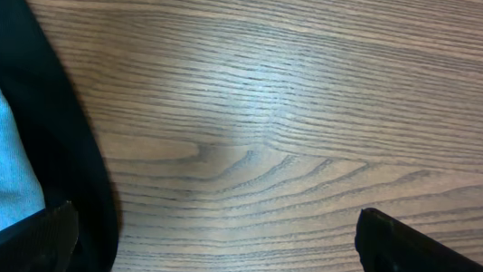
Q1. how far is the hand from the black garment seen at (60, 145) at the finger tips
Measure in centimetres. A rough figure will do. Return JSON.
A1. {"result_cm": 14}

